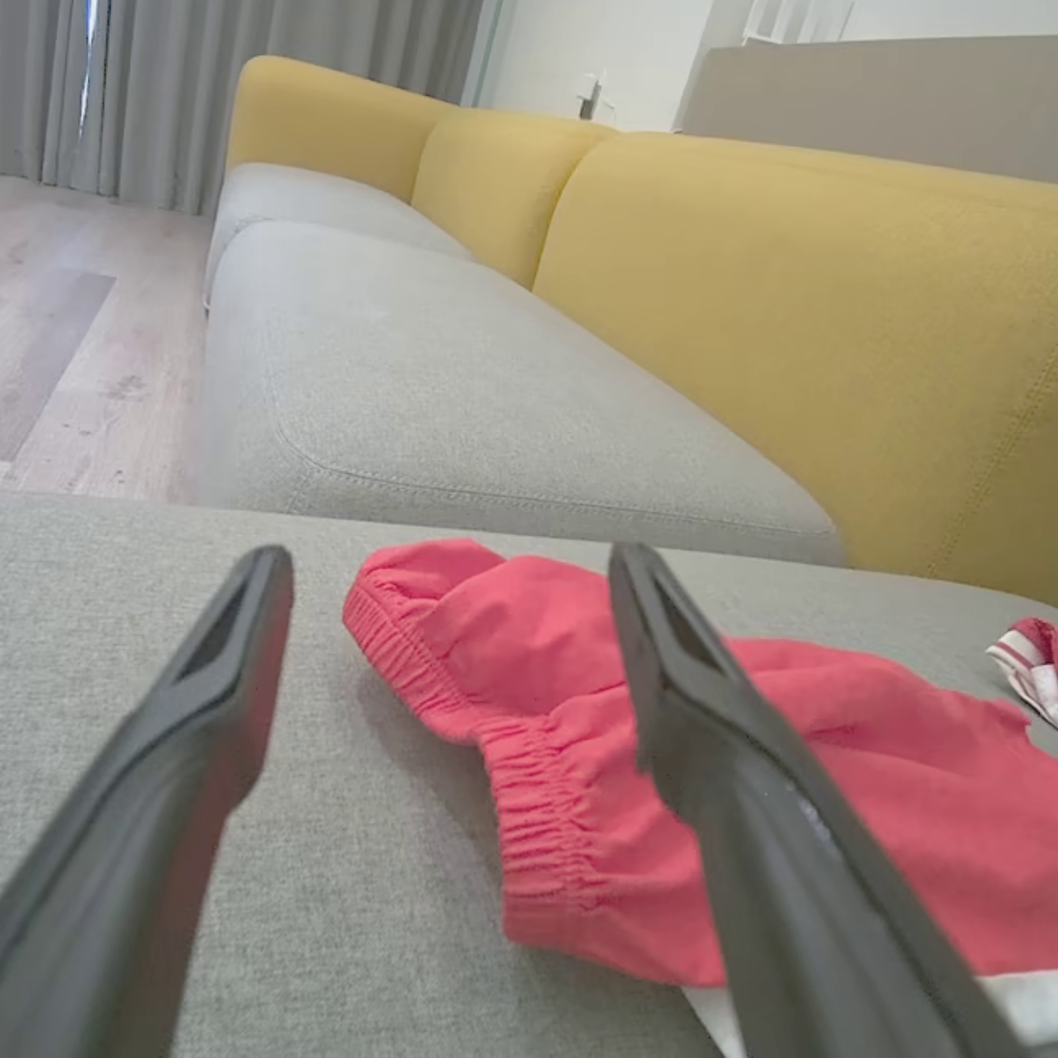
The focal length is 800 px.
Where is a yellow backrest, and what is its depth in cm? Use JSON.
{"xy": [970, 338], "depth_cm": 70.4}
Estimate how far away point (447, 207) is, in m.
2.19
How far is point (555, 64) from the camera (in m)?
2.46
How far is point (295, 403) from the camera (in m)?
0.65
